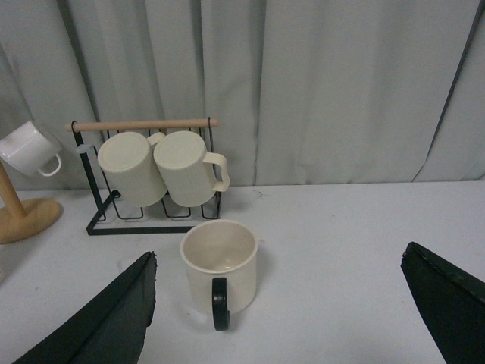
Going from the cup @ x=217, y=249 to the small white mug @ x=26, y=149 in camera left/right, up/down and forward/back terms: 31.3 cm to the left, 14.8 cm up and 5.3 cm forward.
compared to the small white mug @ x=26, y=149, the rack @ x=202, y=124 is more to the right in this shot.
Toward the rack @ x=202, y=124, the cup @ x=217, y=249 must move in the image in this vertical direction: up.
